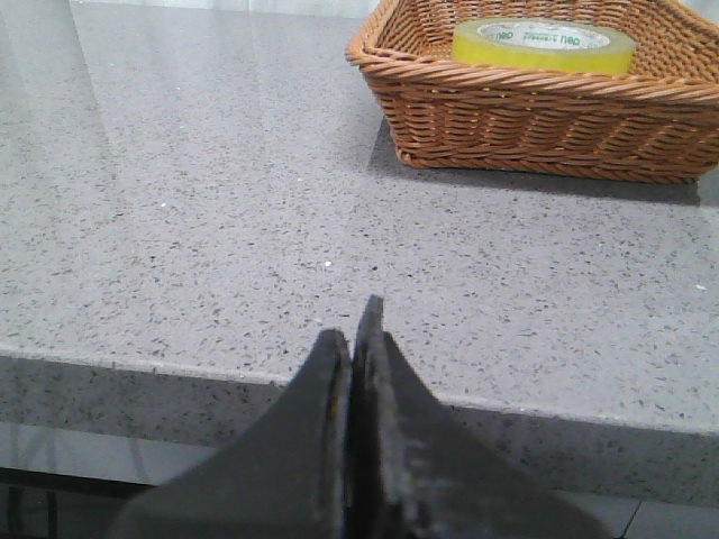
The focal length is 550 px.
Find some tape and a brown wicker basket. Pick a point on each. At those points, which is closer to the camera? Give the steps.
Tape: at (578, 38), depth ≈ 37.4 cm
Brown wicker basket: at (645, 124), depth ≈ 27.9 cm
Depths: 27.9 < 37.4
Answer: brown wicker basket
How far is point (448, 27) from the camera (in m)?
0.56
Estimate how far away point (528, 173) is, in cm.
32.8
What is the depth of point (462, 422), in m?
0.18
